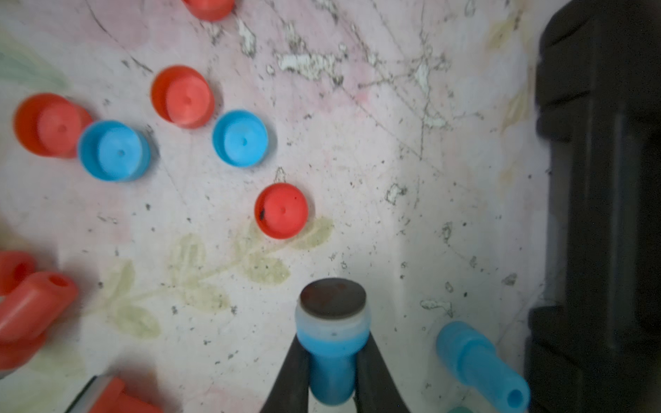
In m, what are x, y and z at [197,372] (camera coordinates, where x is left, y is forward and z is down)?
(0.068, 0.121, 0.079)

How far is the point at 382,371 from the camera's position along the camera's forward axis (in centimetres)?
7.0

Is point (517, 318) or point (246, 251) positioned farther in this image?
point (517, 318)

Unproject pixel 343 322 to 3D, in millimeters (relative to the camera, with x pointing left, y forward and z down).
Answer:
(-4, 73, 33)

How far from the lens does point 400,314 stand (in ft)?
0.44

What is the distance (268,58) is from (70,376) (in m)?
0.17

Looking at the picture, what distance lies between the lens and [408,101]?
0.13 m

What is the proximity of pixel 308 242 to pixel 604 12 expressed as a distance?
17.0cm

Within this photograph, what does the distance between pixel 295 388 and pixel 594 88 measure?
0.557 ft

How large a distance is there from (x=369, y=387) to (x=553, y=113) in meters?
0.16

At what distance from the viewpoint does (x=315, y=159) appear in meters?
0.13

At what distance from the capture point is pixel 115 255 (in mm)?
114

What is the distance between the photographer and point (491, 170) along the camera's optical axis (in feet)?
0.46

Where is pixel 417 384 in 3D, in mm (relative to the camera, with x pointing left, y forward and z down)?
(-50, 137, 95)

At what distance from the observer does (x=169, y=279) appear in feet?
0.39

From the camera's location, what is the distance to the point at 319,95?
4.96 inches

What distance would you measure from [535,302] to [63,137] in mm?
268

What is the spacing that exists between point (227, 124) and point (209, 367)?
116 millimetres

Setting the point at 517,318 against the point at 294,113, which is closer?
the point at 294,113

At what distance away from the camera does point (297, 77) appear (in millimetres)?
124
